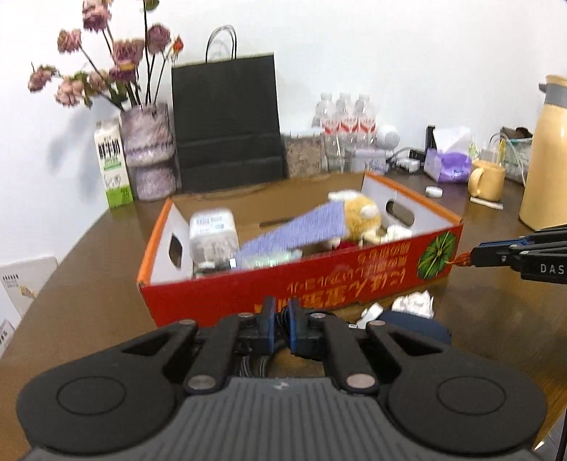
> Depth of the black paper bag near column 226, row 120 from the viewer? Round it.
The black paper bag near column 226, row 120 sits about 0.60 m away.
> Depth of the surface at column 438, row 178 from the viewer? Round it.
The surface at column 438, row 178 sits about 0.63 m away.
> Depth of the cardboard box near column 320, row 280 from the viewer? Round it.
The cardboard box near column 320, row 280 sits about 0.22 m away.
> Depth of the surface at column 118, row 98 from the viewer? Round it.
The surface at column 118, row 98 sits about 0.50 m away.
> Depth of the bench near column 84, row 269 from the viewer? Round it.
The bench near column 84, row 269 sits about 0.34 m away.
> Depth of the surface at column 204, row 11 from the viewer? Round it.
The surface at column 204, row 11 sits about 0.55 m away.
